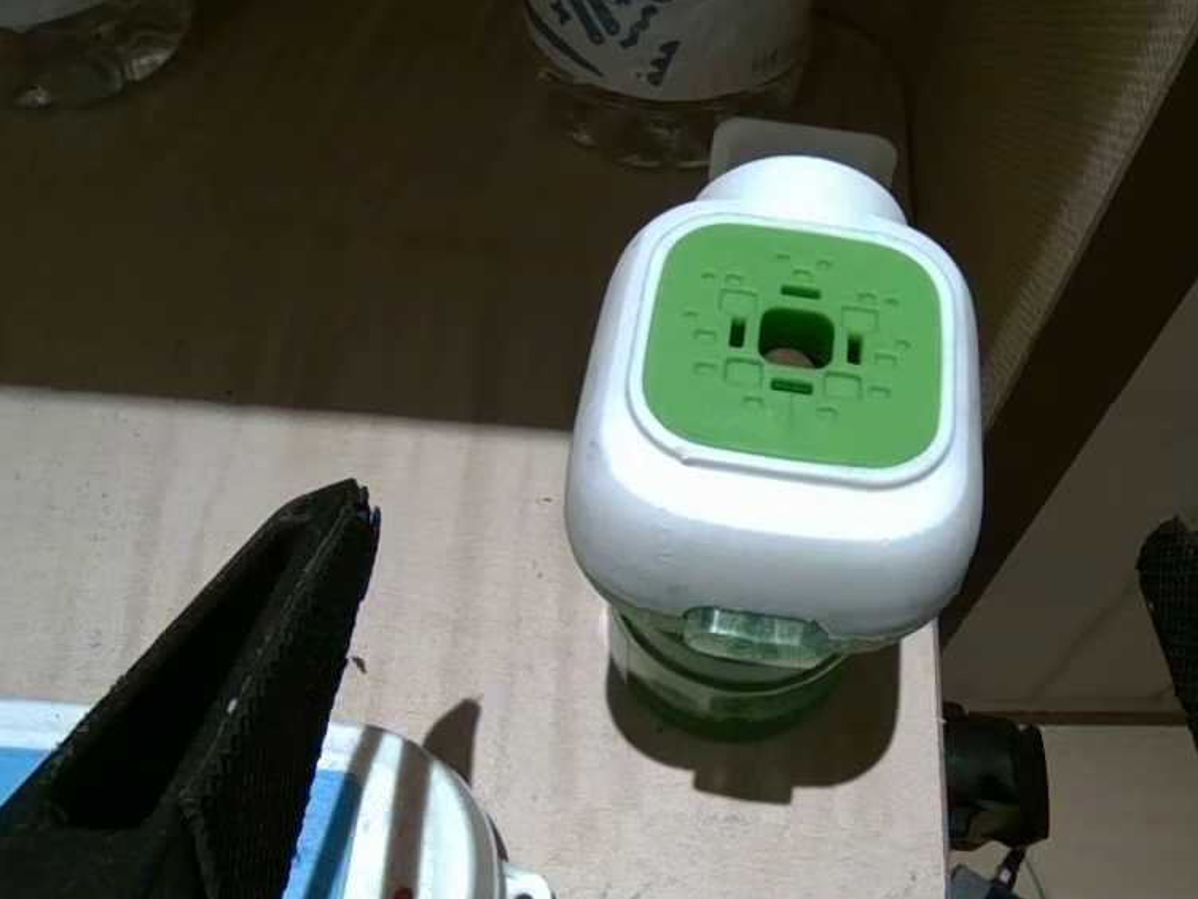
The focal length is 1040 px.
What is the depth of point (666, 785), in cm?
19.0
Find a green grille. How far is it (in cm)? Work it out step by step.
Position in the image: (808, 295)
Edge pixels: (651, 325), (943, 365)
Size in the image = sqrt((943 - 651)**2 + (365 - 325)**2) = 295 px
Actual size ~ 3.7 cm
Depth = focal length * actual size / size in the image = 1040 * 3.7 / 295 = 13.0 cm
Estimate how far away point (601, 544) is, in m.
0.127
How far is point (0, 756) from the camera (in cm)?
15.7
